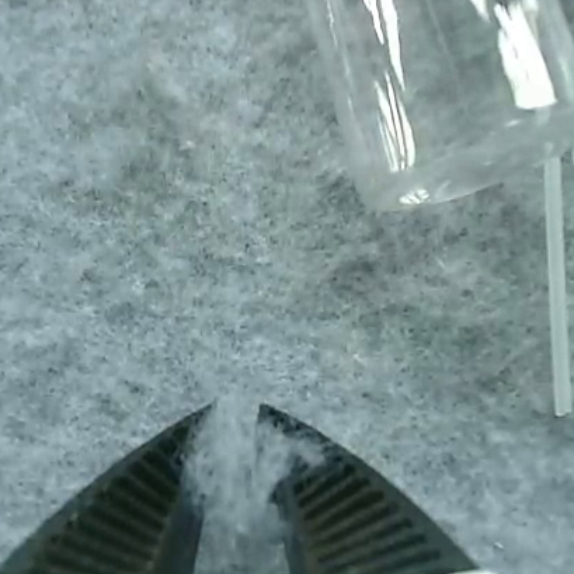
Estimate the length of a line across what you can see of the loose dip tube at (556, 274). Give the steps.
Real span ≈ 5.5 cm
Edge pixels: (551, 159), (563, 415)
Span in the image = √((563 - 551)² + (415 - 159)²) = 256 px
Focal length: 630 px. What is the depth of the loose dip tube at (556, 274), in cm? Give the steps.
Distance = focal length × real span / span in the image = 630 × 5.5 / 256 = 13.5 cm
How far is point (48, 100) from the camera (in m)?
0.143
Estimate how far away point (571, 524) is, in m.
0.132
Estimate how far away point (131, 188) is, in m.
0.141
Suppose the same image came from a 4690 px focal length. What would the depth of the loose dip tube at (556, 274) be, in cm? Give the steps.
Distance = focal length × real span / span in the image = 4690 × 5.5 / 256 = 100.8 cm
